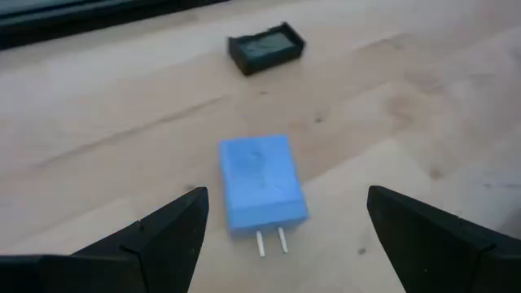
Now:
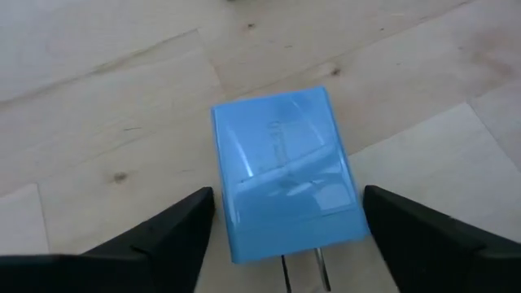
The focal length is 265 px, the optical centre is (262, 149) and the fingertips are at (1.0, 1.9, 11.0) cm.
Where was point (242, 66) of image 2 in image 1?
[260, 116]
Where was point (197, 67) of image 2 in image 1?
[231, 118]
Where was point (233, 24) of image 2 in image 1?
[251, 91]
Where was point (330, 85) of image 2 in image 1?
[315, 128]
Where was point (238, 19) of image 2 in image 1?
[254, 88]
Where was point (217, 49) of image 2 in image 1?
[243, 106]
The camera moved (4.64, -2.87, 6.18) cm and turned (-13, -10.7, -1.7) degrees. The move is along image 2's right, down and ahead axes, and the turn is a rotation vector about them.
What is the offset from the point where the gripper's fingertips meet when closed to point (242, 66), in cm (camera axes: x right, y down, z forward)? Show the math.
Match in image 1: (260, 116)
Lens distortion: small
With the camera's turn undone = (260, 116) rotated by (13, 10.7, 1.7) degrees = (314, 51)
Parallax in x = 314 - 242 = 72 px
Pixels from centre = 314 - 262 = 52 px
Depth = (focal length · move right - pixels from centre · move ahead) / parallax = (265 · 4.64 - 52 · 6.18) / 72 = (1229.6 - 321.36) / 72 = 908.24 / 72 = 12.6 cm
Right of the camera = (x - centre x) · depth / focal length = (242 - 262) · 12.6 / 265 = -1.0 cm
Down from the camera = (y - centre y) · depth / focal length = (66 - 149) · 12.6 / 265 = -3.9 cm
From the fingertips = (right, down, depth) - fingertips = (-1.0, -3.9, 12.6) - (1.0, 1.9, 11.0) = (-2.0, -5.8, 1.6) cm
If I closed now, would that point be between the fingertips? no
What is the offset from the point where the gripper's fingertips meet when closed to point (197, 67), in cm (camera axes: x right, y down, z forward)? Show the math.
Match in image 1: (231, 118)
Lens distortion: small
With the camera's turn undone = (231, 118) rotated by (13, 10.7, 1.7) degrees = (282, 54)
Parallax in x = 282 - 197 = 85 px
Pixels from centre = 282 - 262 = 20 px
Depth = (focal length · move right - pixels from centre · move ahead) / parallax = (265 · 4.64 - 20 · 6.18) / 85 = (1229.6 - 123.6) / 85 = 1106 / 85 = 13.0 cm
Right of the camera = (x - centre x) · depth / focal length = (197 - 262) · 13.0 / 265 = -3.2 cm
Down from the camera = (y - centre y) · depth / focal length = (67 - 149) · 13.0 / 265 = -4.0 cm
From the fingertips = (right, down, depth) - fingertips = (-3.2, -4.0, 13.0) - (1.0, 1.9, 11.0) = (-4.2, -5.9, 2.0) cm
If I closed now, would that point be between the fingertips? no
